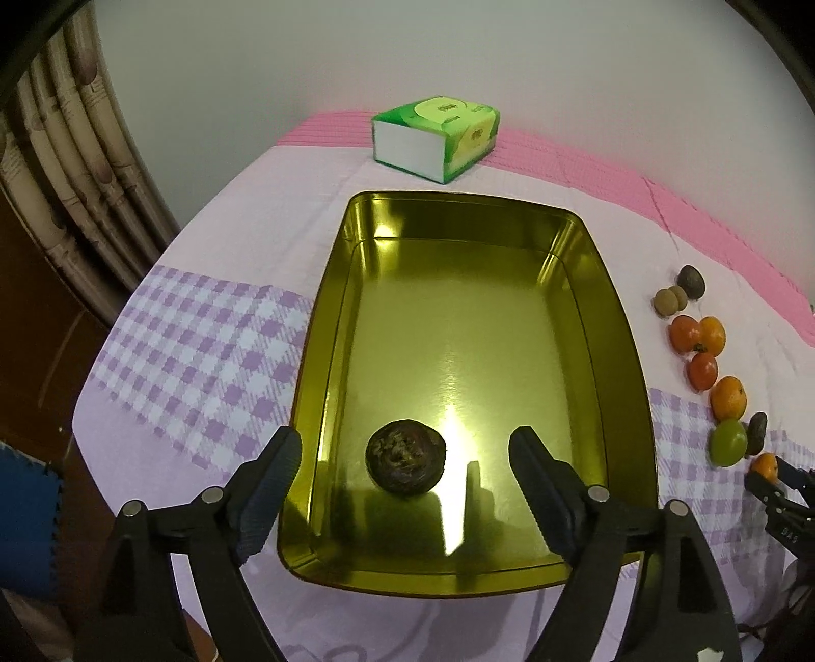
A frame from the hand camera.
So which is further, the dark fruit seen at (406, 453) or the green tissue box? Answer in a sentence.
Answer: Of the two, the dark fruit seen at (406, 453) and the green tissue box, the farther is the green tissue box.
For the dark fruit seen at (406, 453), is its width over 70 millimetres? (yes/no)
Answer: no
